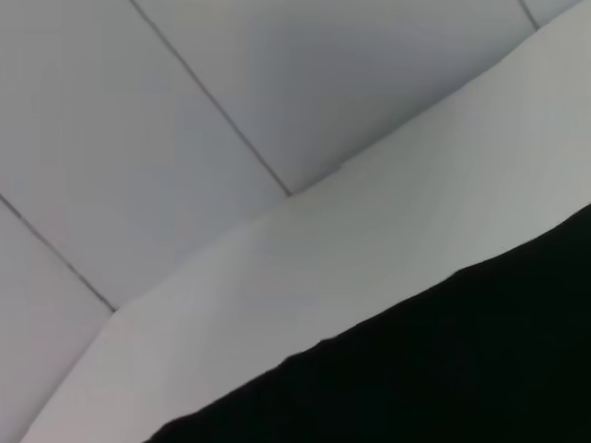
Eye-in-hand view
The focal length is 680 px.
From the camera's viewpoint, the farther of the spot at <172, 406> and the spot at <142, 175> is the spot at <142, 175>.
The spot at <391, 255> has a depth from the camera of 61.3 cm.
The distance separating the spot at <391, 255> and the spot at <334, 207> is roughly 23.6 cm.
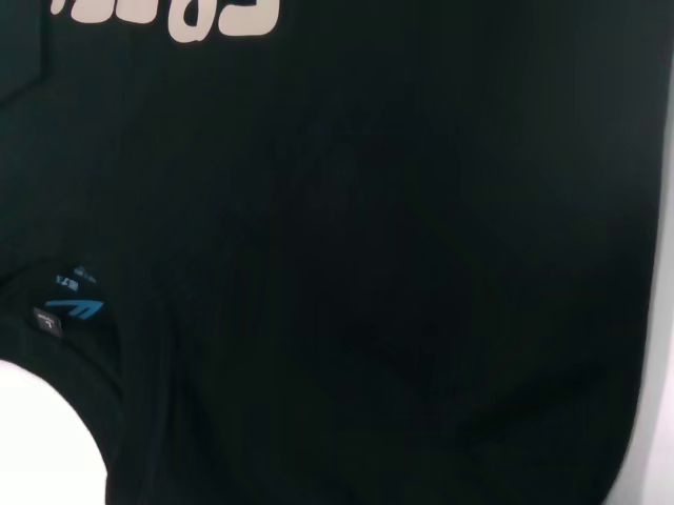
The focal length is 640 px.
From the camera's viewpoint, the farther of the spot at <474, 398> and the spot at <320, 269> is the spot at <320, 269>.
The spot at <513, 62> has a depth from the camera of 21.8 cm.
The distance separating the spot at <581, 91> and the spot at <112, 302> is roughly 22.7 cm.
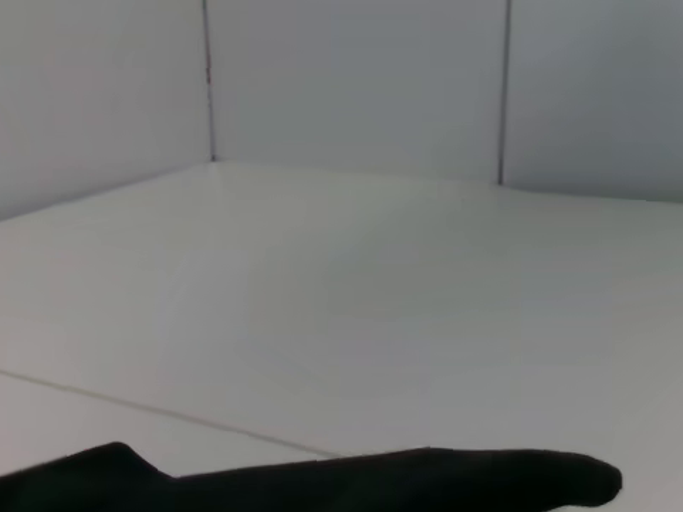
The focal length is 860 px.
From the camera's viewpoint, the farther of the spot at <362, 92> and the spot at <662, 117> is the spot at <362, 92>.
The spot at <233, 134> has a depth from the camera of 113.7 cm.
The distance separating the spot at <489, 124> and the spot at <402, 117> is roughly 10.7 cm.
